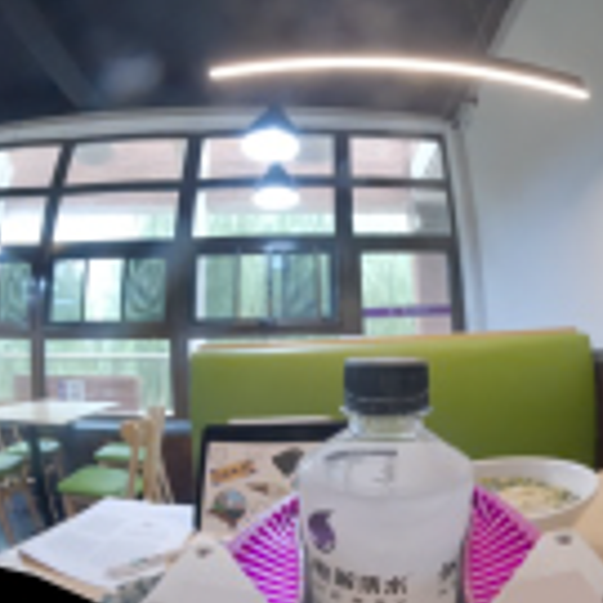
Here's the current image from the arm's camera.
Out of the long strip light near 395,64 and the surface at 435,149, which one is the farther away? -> the surface at 435,149
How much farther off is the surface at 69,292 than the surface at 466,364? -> around 1.84 m
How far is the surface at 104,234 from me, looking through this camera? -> around 3.03 m
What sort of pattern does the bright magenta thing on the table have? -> It has a pattern of thin, pale lines or slots across the magenta.
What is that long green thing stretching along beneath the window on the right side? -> The padded back of a bench seat
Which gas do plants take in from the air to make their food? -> Carbon dioxide
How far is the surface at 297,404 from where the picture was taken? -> around 1.13 m
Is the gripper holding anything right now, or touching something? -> It doesn't clearly appear to be holding anything
